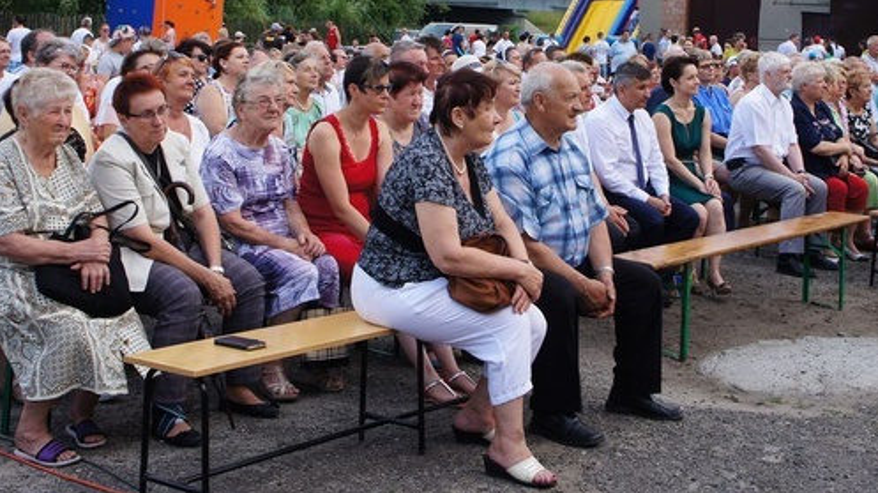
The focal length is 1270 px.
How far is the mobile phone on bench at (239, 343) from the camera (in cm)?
454.3
